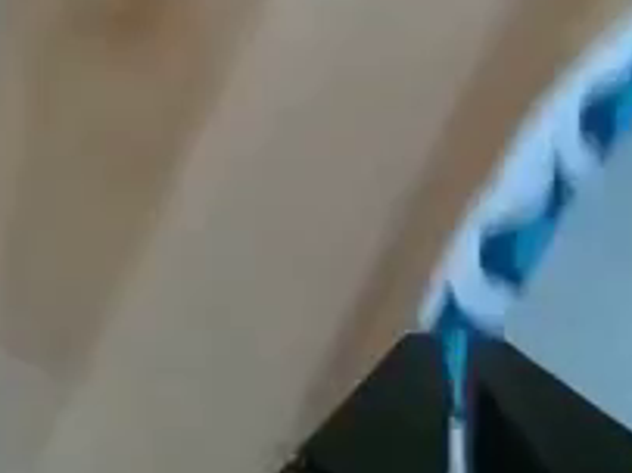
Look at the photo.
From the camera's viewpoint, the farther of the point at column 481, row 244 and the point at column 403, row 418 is the point at column 481, row 244.
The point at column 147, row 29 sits eighteen centimetres from the camera.
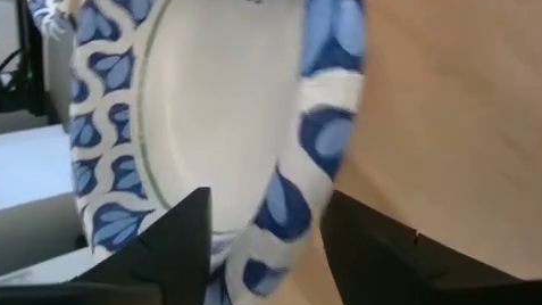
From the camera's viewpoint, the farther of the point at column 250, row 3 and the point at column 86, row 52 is the point at column 86, row 52.
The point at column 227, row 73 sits sixteen centimetres from the camera.
